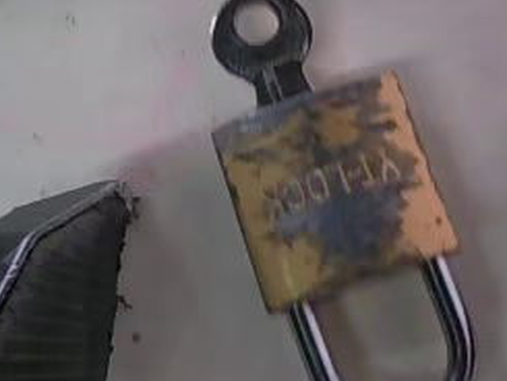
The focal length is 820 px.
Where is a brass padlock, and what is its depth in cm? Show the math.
Location: (332, 185)
Endpoints: (247, 243), (431, 174)
Span in the image = sqrt((431 - 247)**2 + (243 - 174)**2) = 197 px
Real span ~ 2.3 cm
Depth = focal length * real span / span in the image = 820 * 2.3 / 197 = 9.6 cm
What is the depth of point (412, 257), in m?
0.095
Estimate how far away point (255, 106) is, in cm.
10.7
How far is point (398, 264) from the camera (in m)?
0.095
